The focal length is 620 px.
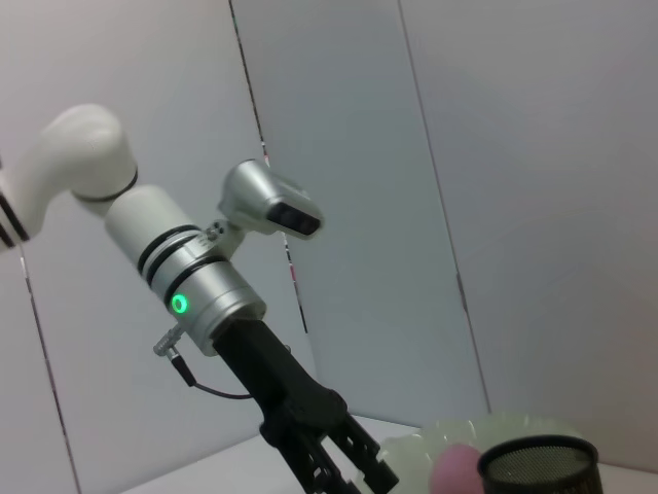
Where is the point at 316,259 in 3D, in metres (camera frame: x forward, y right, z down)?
(1.004, -0.032, 0.018)

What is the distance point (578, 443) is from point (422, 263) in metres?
0.369

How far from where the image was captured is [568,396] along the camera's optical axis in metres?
0.657

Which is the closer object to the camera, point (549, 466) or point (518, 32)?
point (549, 466)

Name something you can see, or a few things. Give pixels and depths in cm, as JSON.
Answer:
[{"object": "peach", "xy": [452, 469], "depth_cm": 60.4}]

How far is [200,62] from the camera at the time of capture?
1.023m

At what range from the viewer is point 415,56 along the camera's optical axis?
0.728m

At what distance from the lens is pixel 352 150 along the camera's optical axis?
86.6 cm

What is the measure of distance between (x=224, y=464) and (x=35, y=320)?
33.9cm

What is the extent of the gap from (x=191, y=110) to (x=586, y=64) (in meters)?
0.642

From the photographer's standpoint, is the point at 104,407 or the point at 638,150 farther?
the point at 104,407

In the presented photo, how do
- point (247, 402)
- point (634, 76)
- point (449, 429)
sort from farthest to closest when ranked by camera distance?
point (247, 402)
point (449, 429)
point (634, 76)

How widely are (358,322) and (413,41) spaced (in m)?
0.420

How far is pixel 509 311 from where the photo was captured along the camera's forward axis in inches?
27.45

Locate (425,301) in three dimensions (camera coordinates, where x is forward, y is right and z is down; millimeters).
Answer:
(809, 116, 68)

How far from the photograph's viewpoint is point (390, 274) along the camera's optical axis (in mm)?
857

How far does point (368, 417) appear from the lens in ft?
3.200

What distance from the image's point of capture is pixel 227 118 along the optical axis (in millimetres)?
1039
